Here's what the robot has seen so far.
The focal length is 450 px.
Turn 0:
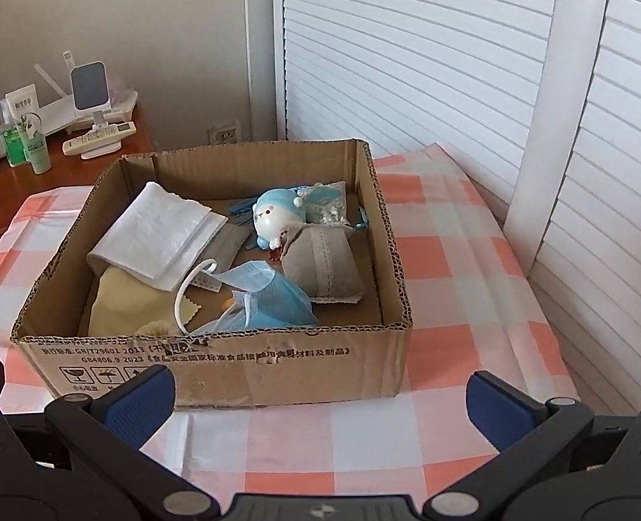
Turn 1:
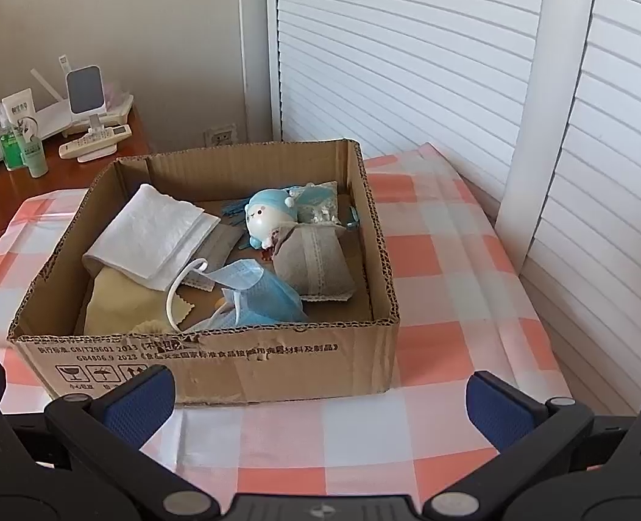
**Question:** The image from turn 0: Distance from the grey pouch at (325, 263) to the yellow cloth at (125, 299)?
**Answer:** 0.153 meters

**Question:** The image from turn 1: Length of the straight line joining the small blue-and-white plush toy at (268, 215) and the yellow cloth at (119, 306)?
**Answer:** 0.145 meters

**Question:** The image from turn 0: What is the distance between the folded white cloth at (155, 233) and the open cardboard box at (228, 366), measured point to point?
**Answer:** 0.159 meters

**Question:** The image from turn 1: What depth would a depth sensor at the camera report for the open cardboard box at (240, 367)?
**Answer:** 0.267 meters

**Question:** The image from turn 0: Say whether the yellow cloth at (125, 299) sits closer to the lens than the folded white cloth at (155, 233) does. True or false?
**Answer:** True

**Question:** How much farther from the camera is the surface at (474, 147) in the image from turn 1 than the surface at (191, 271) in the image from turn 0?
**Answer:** 0.156 meters

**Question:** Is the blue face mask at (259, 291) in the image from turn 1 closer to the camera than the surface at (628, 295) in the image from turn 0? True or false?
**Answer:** True

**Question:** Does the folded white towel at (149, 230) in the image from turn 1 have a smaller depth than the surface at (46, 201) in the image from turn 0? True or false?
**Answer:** True

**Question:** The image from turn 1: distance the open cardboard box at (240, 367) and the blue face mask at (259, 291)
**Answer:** 0.049 meters

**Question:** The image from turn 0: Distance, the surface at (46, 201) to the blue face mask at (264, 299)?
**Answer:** 0.408 meters

